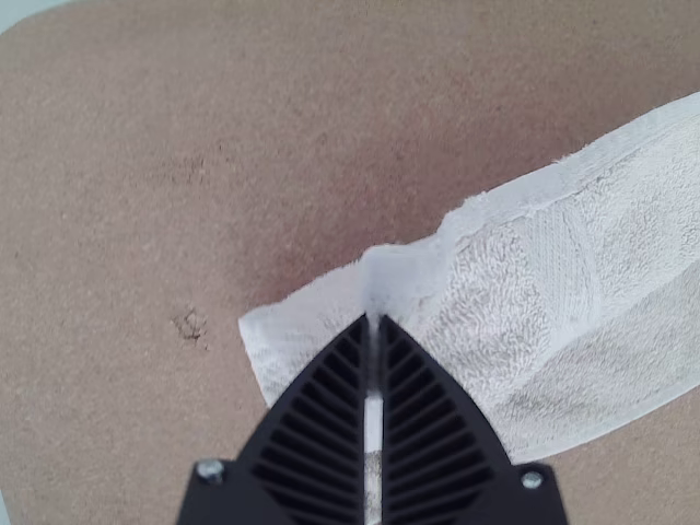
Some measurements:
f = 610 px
farther from lens, point <428, 44> or point <44, 147> ... point <428, 44>
point <347, 141> depth from viewpoint ... 267 millimeters
depth of point <205, 51> ... 262 millimeters
